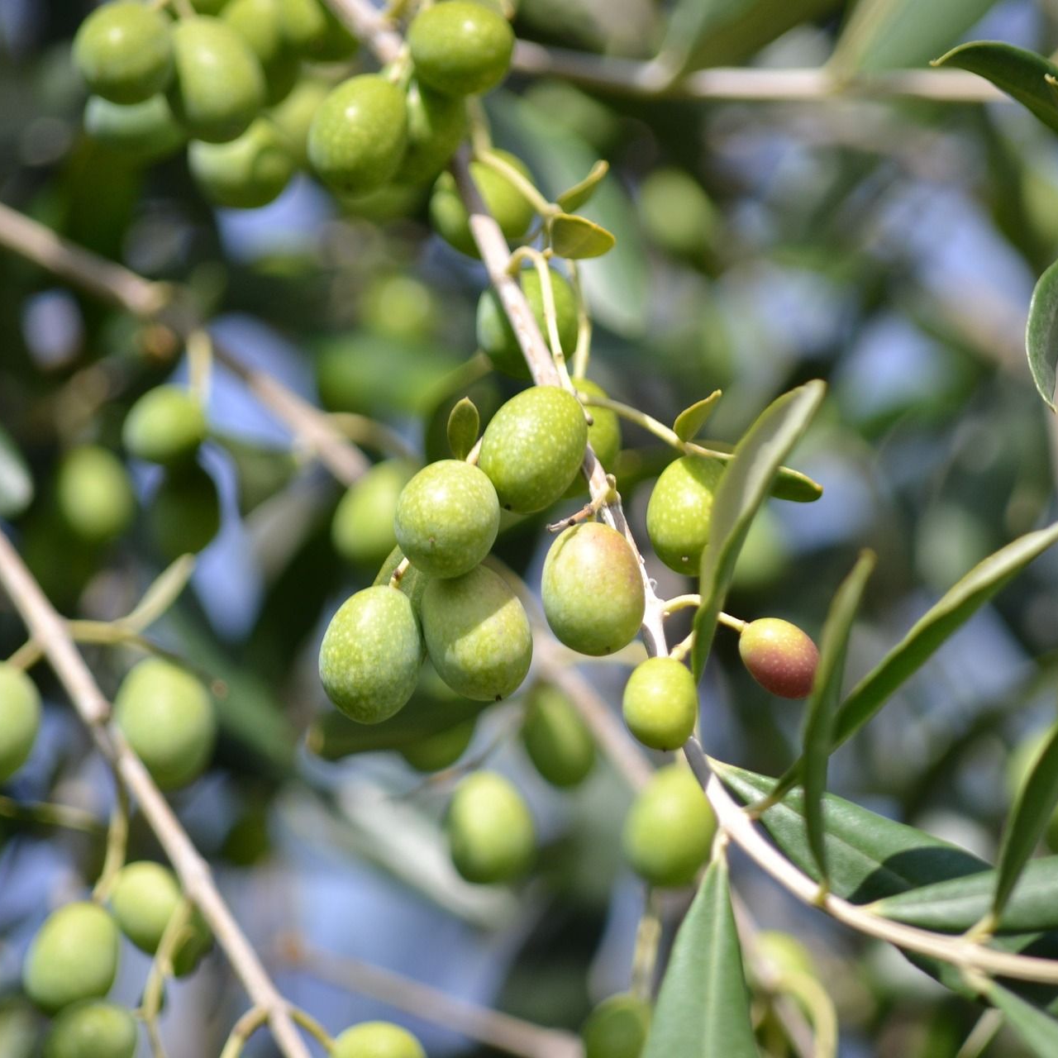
The estimated width of the ripening olive near 476,635 is 2 cm.
